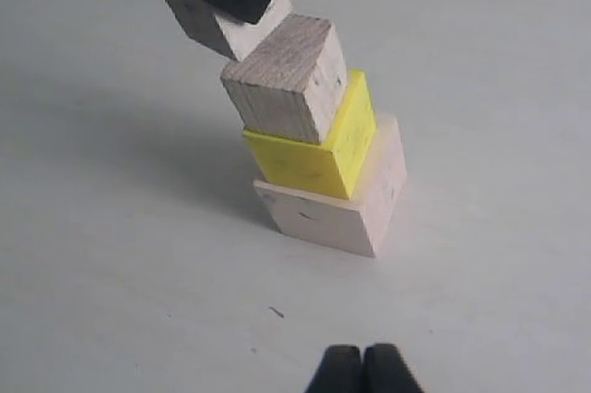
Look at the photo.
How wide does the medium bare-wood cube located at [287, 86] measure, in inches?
2.7
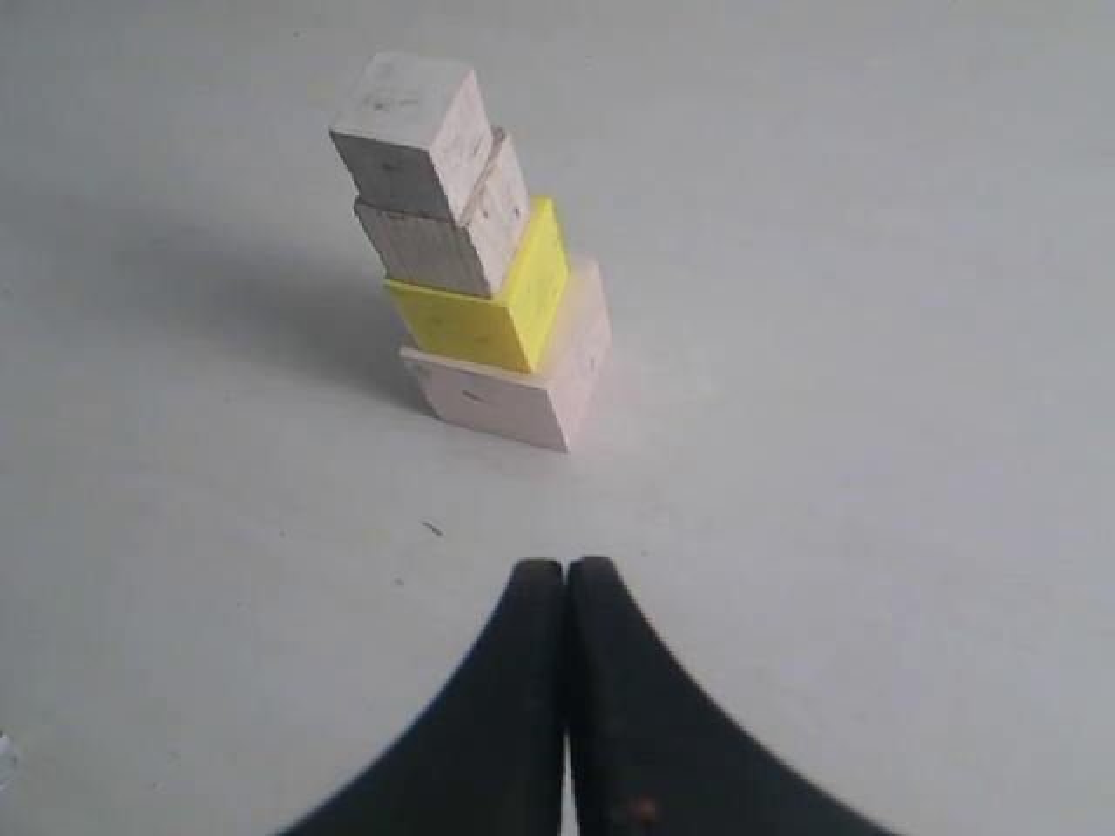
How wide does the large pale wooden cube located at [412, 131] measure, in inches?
2.3
